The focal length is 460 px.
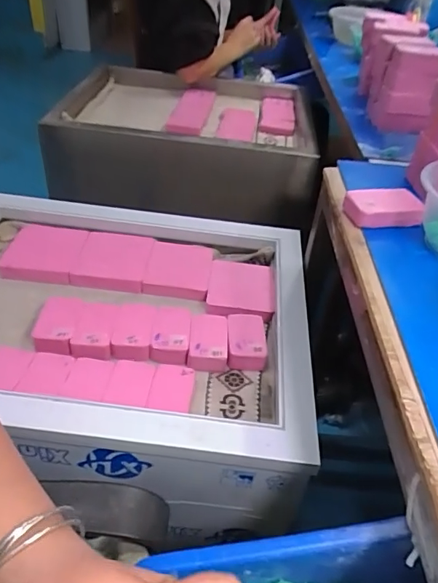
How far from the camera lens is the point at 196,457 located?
1.425ft

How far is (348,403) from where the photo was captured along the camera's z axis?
112.7cm

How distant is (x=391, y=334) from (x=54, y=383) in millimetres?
362

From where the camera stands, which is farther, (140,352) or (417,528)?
(140,352)

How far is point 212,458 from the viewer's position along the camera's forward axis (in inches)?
17.11

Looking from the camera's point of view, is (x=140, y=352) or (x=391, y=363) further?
(x=140, y=352)

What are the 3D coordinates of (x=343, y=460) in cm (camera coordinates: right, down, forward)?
(27.4, 37.4, 101.7)

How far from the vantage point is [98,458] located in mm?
456

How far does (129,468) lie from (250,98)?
2.994 ft

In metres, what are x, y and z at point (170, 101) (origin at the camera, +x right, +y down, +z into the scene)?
(-0.113, -0.444, 1.075)

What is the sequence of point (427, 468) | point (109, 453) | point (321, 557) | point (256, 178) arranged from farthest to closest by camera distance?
point (256, 178) → point (109, 453) → point (321, 557) → point (427, 468)

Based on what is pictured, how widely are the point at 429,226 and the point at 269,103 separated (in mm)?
763

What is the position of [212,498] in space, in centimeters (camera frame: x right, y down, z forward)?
(-0.7, 22.0, 49.0)

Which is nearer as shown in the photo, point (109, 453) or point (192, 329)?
point (109, 453)

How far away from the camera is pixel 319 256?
70.4 cm

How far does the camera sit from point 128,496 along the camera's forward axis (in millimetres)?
415

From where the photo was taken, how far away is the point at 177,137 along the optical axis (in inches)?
32.14

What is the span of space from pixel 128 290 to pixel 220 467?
0.292m

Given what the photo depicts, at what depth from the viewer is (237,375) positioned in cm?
55.4

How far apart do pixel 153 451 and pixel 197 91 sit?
83.7cm

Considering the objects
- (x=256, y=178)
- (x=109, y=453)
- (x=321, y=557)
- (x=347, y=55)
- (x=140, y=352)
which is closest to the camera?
(x=321, y=557)

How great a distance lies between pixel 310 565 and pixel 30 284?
1.621ft

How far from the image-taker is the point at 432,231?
0.436 m
